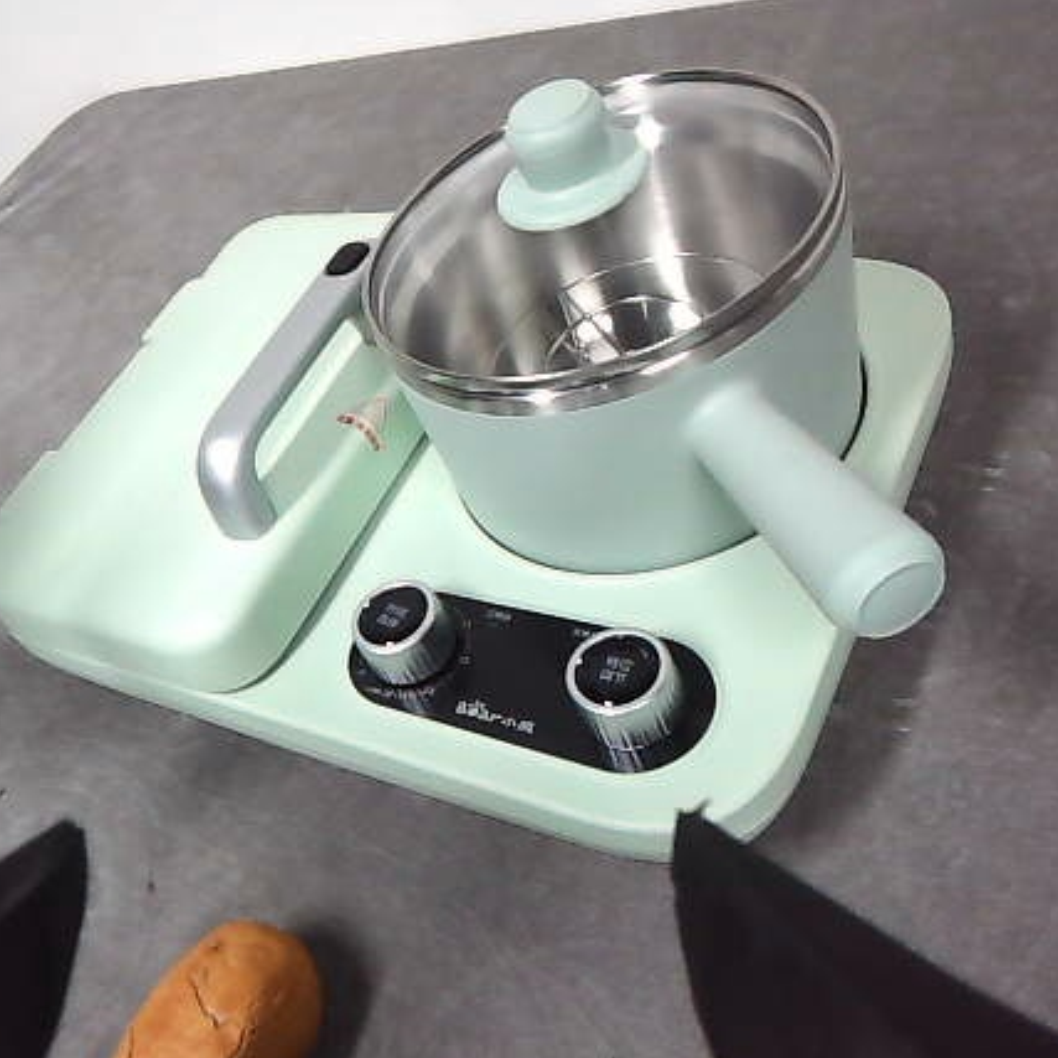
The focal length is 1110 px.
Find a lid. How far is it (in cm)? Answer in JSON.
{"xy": [645, 216], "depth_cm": 36.4}
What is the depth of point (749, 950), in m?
0.10
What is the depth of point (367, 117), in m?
0.80
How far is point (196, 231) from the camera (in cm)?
79.3
